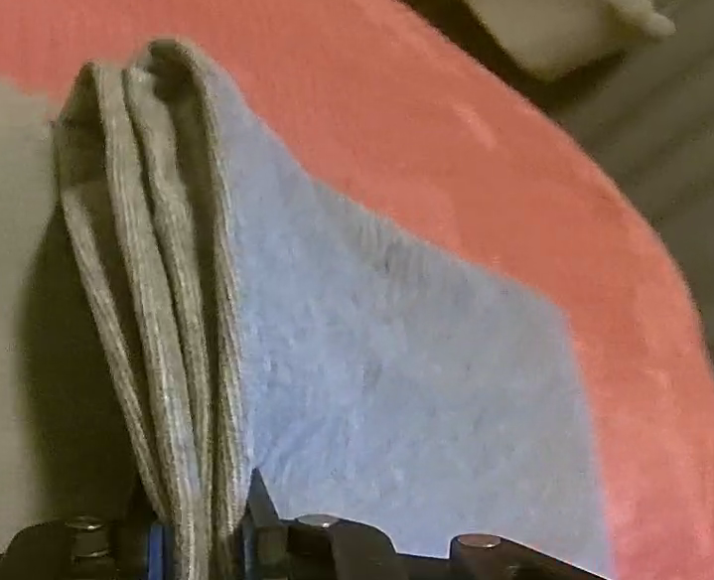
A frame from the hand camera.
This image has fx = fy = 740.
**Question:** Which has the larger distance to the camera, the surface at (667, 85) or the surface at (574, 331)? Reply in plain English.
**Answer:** For the surface at (667, 85) versus the surface at (574, 331), the deeper object is the surface at (667, 85).

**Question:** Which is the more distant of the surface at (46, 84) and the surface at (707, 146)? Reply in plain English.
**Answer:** Of the surface at (46, 84) and the surface at (707, 146), the more remote from the camera is the surface at (707, 146).

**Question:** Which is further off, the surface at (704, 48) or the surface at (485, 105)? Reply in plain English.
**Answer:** Between the surface at (704, 48) and the surface at (485, 105), the greater distance from the camera belongs to the surface at (704, 48).

